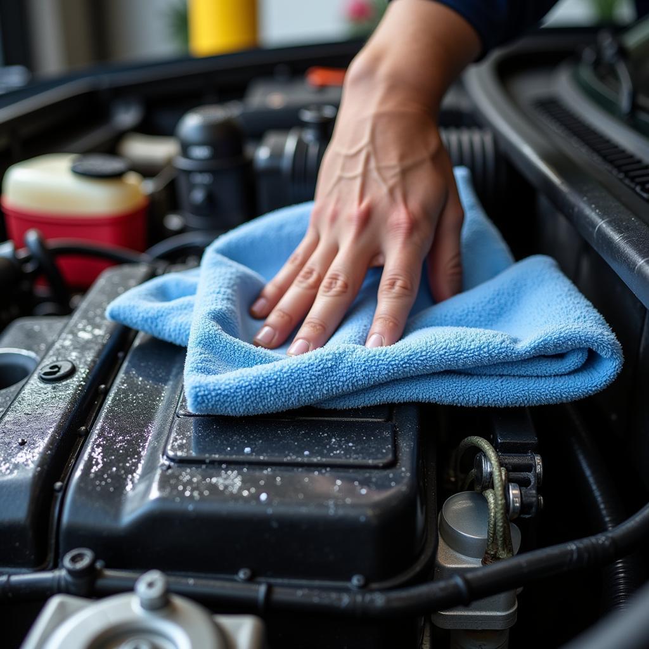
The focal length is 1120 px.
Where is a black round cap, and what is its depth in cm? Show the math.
Pixel: (211, 133)
Edges: (176, 135), (243, 131)
Size in pixels = √((243 - 176)² + (135 - 131)²) = 67 px
Physical size ≈ 6.2 cm
Distance from the camera = focal length · physical size / size in pixels = 1120 · 6.2 / 67 = 103.6 cm
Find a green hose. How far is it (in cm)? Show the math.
Pixel: (496, 504)
Edges: (480, 437), (504, 558)
Size in pixels = √((504 - 480)² + (558 - 437)²) = 123 px
Physical size ≈ 6.8 cm
Distance from the camera = focal length · physical size / size in pixels = 1120 · 6.8 / 123 = 61.9 cm
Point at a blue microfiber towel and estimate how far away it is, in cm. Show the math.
Pixel: (423, 366)
Edges: (108, 312), (618, 343)
Size in pixels = √((618 - 108)² + (343 - 312)²) = 511 px
Physical size ≈ 30.2 cm
Distance from the camera = focal length · physical size / size in pixels = 1120 · 30.2 / 511 = 66.2 cm
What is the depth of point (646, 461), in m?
0.688
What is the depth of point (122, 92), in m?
1.409
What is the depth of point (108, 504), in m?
0.601
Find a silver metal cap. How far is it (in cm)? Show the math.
Pixel: (468, 524)
Edges: (443, 504), (515, 552)
Size in pixels = √((515 - 443)² + (552 - 504)²) = 87 px
Physical size ≈ 4.9 cm
Distance from the camera = focal length · physical size / size in pixels = 1120 · 4.9 / 87 = 63.1 cm
